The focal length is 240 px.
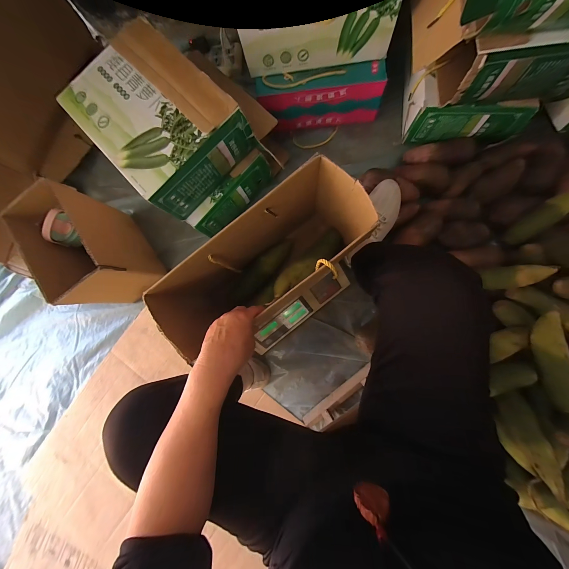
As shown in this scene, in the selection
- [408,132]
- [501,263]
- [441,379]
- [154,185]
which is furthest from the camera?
[408,132]

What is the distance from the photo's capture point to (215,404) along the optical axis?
28.4 centimetres

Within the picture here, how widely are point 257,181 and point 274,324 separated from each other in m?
0.411

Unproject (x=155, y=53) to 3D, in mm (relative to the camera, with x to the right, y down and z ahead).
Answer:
(-279, -498, 522)

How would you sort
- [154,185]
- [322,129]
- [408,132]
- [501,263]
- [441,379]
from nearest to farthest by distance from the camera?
[441,379] < [154,185] < [501,263] < [408,132] < [322,129]

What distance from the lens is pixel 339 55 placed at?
1.958 ft

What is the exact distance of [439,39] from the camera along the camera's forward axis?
1.608 ft

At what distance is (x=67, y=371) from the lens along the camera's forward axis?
809 mm

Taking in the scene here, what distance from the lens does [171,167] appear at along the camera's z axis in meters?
0.496

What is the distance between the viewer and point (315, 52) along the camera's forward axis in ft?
1.953

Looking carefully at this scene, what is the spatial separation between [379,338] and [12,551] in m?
1.368

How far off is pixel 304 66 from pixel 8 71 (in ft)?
3.419

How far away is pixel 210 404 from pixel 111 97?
0.677 m

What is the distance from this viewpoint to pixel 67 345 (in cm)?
80.8

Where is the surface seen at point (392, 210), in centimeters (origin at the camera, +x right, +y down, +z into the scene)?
(27.2, -18.6, 60.9)

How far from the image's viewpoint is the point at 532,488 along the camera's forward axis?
50.8cm

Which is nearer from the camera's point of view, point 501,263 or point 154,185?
point 154,185

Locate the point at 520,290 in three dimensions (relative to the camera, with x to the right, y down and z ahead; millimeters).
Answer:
(545, 15, 558)

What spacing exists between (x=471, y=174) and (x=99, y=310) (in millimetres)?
1201

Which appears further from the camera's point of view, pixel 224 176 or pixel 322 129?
pixel 322 129

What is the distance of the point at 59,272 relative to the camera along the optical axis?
23.74 inches

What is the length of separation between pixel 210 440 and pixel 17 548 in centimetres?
116.0
